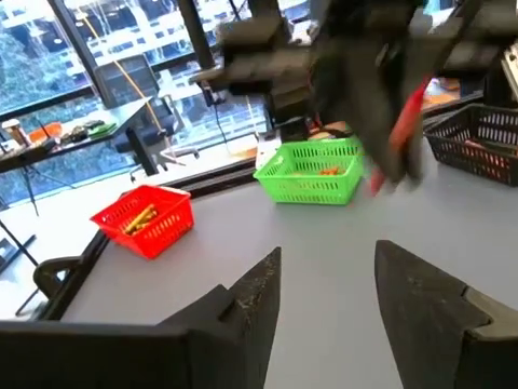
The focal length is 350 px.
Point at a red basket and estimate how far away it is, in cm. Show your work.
Location: (166, 228)
Edges: (117, 242), (182, 191)
Apparent size = √((182 − 117)² + (242 − 191)²) = 83 px
True size ≈ 12.7 cm
Depth = focal length × true size / apparent size = 350 × 12.7 / 83 = 53.6 cm
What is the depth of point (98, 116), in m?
2.153
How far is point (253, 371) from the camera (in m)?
0.070
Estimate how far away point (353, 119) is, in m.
0.192
